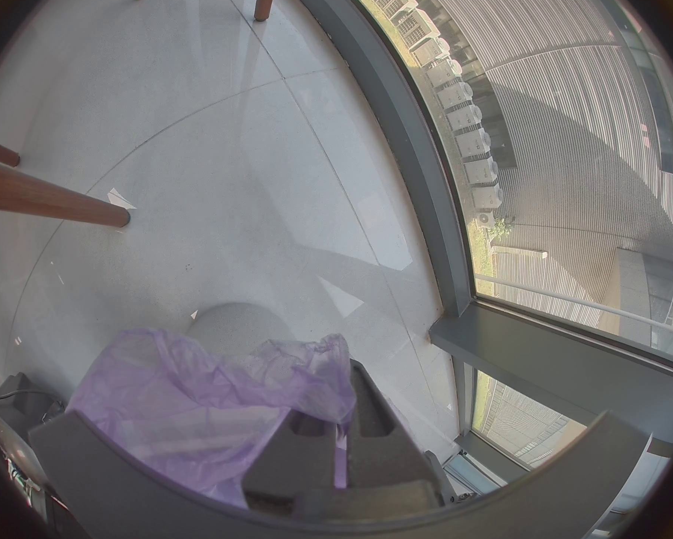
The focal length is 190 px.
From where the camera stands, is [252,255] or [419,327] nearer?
[252,255]

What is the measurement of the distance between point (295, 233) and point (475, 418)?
4.938ft

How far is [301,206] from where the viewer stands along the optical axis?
28.4cm

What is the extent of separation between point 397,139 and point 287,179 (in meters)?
0.22

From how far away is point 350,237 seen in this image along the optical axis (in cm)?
33.1

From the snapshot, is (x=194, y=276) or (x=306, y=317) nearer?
(x=194, y=276)

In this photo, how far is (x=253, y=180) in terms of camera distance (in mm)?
247

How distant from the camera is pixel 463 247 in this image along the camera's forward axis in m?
0.41

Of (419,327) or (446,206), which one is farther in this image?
(419,327)

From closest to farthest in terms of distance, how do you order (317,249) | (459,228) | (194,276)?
(194,276), (317,249), (459,228)

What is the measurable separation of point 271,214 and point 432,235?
1.062 feet

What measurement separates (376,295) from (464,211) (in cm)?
27.3

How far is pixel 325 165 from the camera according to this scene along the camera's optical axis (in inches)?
11.26

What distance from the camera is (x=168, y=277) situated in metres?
0.22

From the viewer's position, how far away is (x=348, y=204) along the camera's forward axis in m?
0.32

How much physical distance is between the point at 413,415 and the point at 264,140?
0.91m

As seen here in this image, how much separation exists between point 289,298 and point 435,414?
0.89 meters

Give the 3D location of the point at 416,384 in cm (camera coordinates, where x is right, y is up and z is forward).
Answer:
(25.4, -36.5, 53.6)

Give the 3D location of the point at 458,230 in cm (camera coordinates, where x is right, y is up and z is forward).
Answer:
(27.9, 8.8, 39.2)

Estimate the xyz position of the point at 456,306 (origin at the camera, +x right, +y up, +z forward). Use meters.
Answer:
(0.307, -0.095, 0.443)

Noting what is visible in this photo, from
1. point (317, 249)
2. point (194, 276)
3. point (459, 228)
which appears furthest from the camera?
point (459, 228)

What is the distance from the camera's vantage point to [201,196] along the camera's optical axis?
22.1 centimetres

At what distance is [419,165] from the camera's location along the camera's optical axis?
0.31 meters
